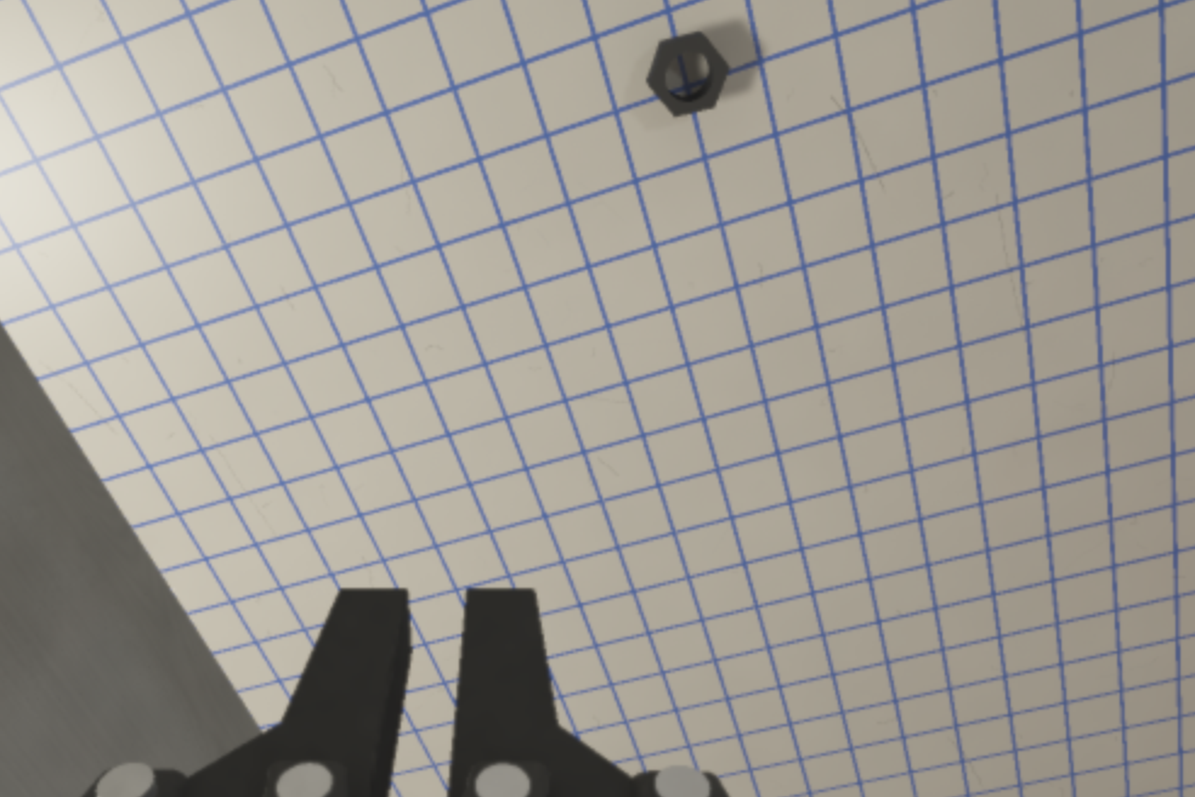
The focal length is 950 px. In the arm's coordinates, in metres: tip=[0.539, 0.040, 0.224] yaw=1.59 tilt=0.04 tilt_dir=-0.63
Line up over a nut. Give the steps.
Nut: at (710, 86)
Spot straight below the gripper: (505, 193)
Error right in the picture: about 0.057 m
Error up in the picture: about 0.033 m
Picture right, in the arm's axes = (cos(yaw), sin(yaw)) = (cos(1.59), sin(1.59)) = (-0.019, 1.000)
Picture up, in the arm's axes = (-sin(yaw), cos(yaw)) = (-1.000, -0.019)
Move = error right * picture right + error up * picture up = 0.057 * (-0.019, 1.000) + 0.033 * (-1.000, -0.019) = (-0.034, 0.056) m
Goal = tip + move = (0.539, 0.040) + (-0.034, 0.056) = (0.505, 0.096) m
Length of the move = sqrt((-0.034)^2 + 0.056^2) = 0.066 m
Lined up before the move (within 0.02 m)? 0.066 >= 0.02, so no
